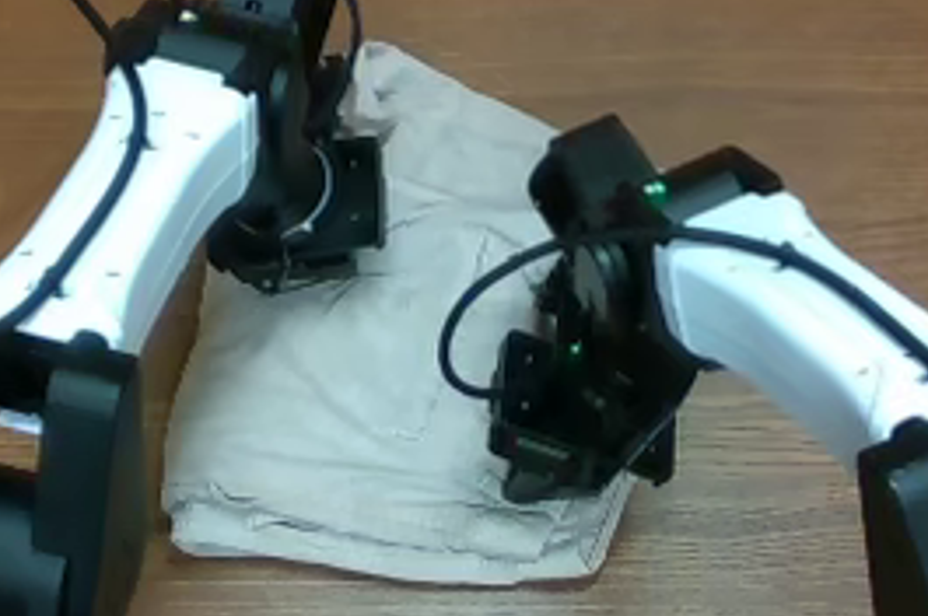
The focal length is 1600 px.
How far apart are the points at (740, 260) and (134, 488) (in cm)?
25.6
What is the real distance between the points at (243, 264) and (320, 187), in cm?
6.6
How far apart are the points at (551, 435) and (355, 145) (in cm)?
19.8
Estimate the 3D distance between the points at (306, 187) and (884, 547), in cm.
40.3
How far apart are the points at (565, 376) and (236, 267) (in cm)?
19.7
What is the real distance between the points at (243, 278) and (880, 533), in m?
0.458
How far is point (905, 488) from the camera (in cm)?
50.5
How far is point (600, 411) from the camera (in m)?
0.808
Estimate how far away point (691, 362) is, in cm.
77.2
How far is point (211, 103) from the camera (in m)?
0.672
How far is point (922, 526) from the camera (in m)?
0.506
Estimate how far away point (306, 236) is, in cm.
86.5
